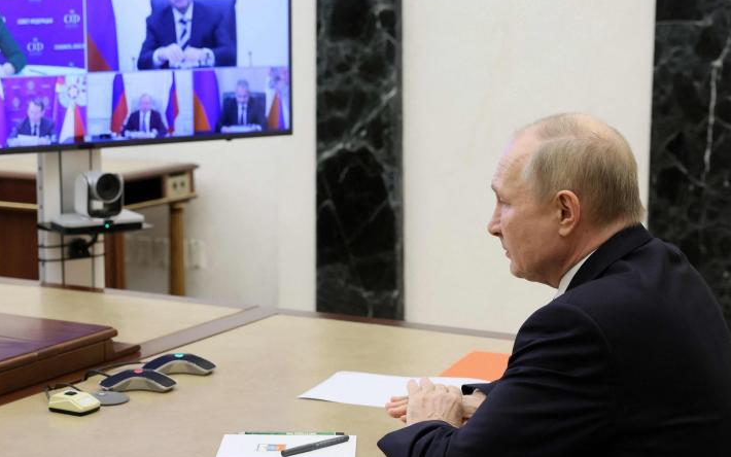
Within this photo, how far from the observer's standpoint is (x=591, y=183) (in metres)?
1.78

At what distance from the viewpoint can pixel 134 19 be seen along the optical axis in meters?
3.06

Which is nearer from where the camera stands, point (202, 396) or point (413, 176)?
point (202, 396)

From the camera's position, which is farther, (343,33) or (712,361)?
(343,33)

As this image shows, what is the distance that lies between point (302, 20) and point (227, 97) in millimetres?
1439

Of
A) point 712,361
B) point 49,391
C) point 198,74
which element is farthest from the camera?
point 198,74

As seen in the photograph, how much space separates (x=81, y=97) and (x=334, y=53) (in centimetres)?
172

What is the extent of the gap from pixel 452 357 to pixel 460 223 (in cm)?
209

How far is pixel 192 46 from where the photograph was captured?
317cm

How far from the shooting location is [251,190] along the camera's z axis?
18.6 ft

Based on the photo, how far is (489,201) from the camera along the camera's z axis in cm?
446

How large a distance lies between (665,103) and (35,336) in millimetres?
2460

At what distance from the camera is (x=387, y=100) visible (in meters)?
4.55

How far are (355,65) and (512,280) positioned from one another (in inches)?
37.7

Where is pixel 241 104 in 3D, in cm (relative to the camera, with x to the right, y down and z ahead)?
(-33, -33, 331)

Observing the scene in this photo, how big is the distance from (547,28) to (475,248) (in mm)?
821

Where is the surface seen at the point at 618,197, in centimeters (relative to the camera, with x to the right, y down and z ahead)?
(36, -4, 179)

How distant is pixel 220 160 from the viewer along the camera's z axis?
18.7 ft

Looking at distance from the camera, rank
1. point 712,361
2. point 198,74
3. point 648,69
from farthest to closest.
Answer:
1. point 648,69
2. point 198,74
3. point 712,361

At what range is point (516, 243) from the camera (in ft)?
6.10

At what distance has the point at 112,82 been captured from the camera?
3.06 m

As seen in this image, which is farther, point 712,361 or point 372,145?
point 372,145

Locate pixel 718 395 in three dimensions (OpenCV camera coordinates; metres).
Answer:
(0.47, 0.22, 1.71)
